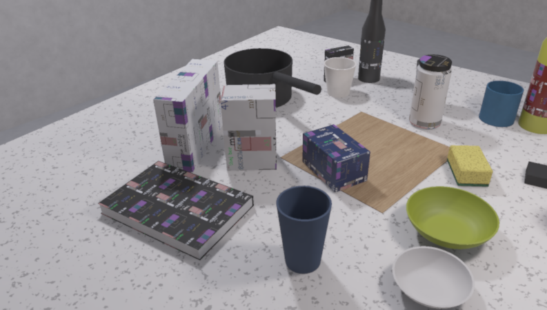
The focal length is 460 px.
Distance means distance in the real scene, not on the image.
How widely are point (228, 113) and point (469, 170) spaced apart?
0.445 m

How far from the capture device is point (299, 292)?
65.5cm

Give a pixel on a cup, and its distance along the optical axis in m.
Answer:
[339,77], 1.124 m

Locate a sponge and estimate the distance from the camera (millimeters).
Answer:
[469, 166], 838 millimeters

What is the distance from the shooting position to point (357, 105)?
1127 millimetres

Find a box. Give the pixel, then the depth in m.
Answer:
[249,126], 0.853 m

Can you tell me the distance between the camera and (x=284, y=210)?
2.213 ft

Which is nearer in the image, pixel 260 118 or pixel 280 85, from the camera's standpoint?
pixel 260 118

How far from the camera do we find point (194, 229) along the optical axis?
0.735 m

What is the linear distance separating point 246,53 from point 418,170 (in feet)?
1.805

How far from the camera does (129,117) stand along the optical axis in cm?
110.2

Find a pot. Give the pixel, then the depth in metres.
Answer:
[264, 65], 1.224 metres

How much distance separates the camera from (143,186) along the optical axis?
2.733 feet

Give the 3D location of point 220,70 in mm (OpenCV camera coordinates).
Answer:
(-153, -244, 1328)

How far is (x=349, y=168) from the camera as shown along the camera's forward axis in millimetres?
825

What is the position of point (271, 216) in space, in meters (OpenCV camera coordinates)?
(-0.004, 0.106, 0.792)

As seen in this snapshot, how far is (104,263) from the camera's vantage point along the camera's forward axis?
0.709 m

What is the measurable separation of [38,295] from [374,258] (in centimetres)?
49.5

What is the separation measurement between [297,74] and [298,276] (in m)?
0.732

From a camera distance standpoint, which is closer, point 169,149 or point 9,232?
point 9,232

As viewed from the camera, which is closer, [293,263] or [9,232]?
[293,263]
